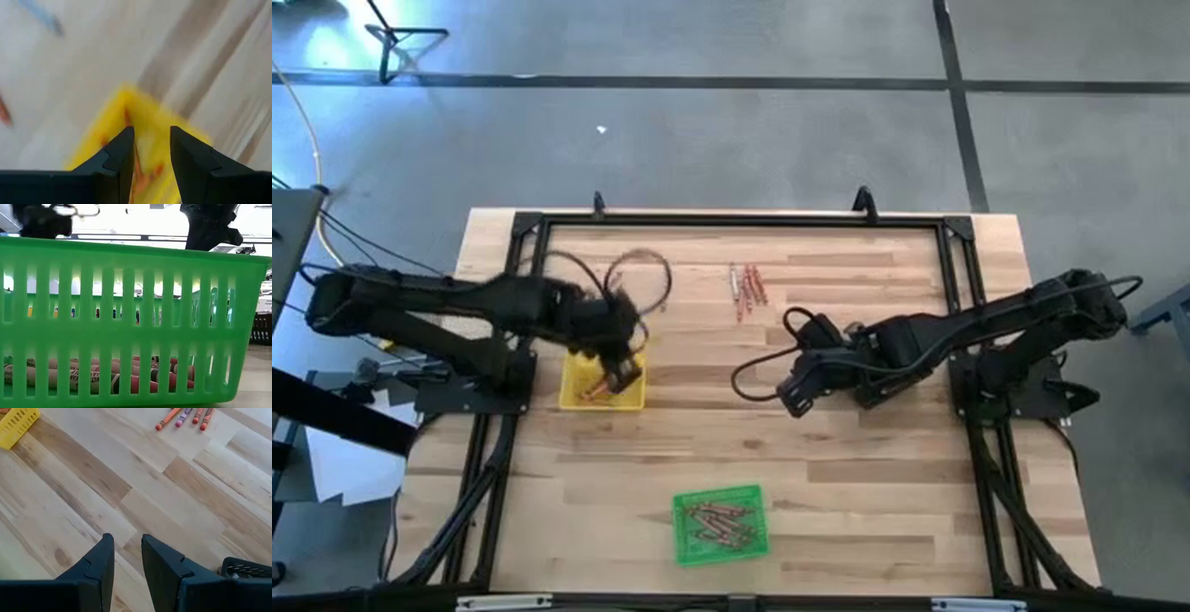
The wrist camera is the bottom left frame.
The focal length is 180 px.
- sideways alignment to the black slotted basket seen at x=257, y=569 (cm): right: 14
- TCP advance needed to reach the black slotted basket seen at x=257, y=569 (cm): 6
